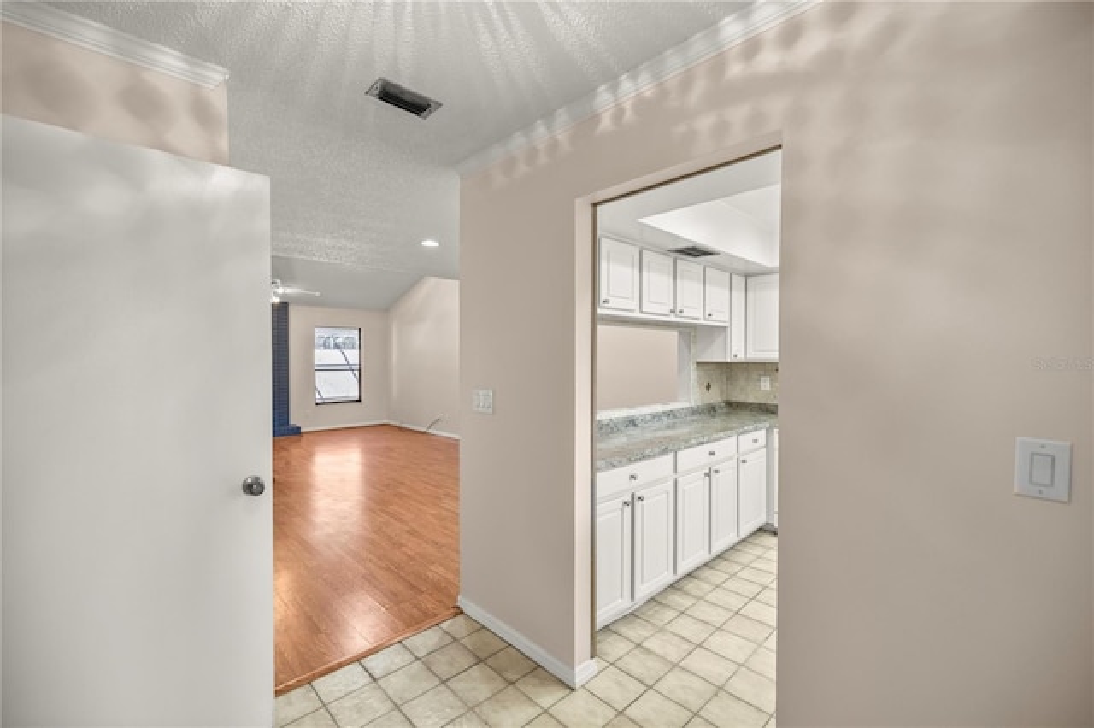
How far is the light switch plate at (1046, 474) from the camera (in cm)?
94.7
